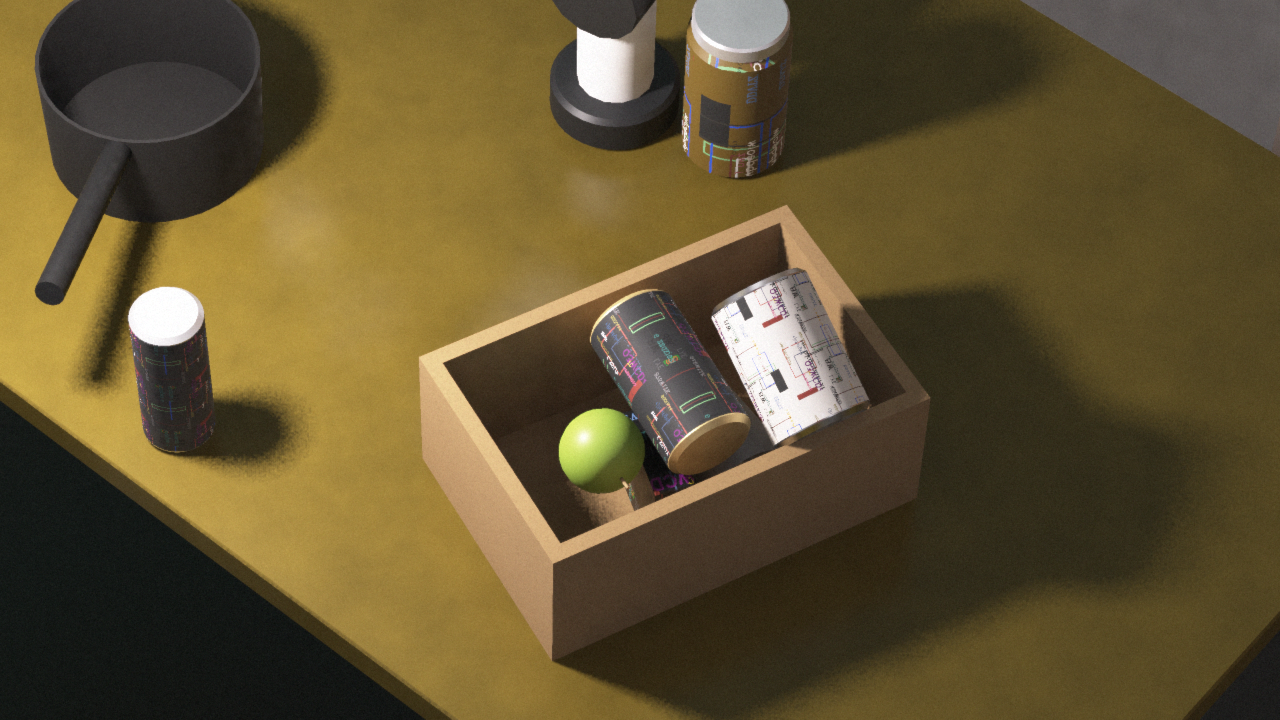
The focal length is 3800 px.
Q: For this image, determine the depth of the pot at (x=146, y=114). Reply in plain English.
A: Depth: 2.96 m.
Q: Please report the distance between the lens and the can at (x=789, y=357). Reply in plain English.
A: Somewhere near 2.62 m.
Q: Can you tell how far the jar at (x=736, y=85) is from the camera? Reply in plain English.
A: Somewhere near 2.85 m.
